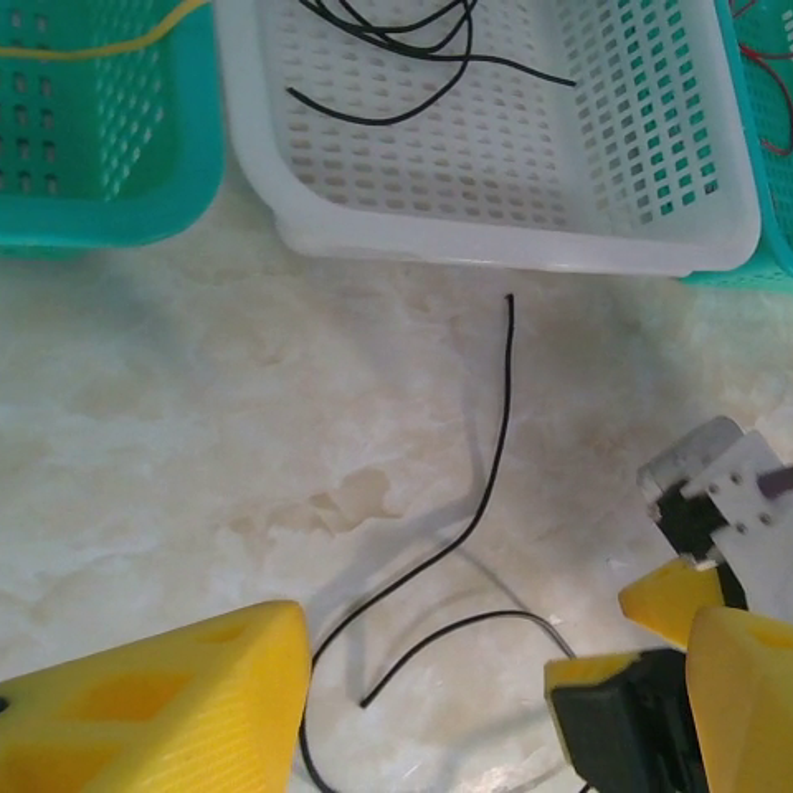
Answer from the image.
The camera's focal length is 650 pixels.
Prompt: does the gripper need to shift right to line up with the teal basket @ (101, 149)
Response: no

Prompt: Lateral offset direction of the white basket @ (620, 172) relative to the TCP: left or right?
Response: Right, no doubt.

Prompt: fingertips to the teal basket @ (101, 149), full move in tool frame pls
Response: Shift 16.4 cm left, 4.9 cm up and 21.4 cm forward.

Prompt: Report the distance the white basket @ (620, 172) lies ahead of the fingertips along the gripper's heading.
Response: 34.7 cm or so.

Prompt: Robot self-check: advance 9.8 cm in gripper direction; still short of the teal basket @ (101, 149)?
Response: yes

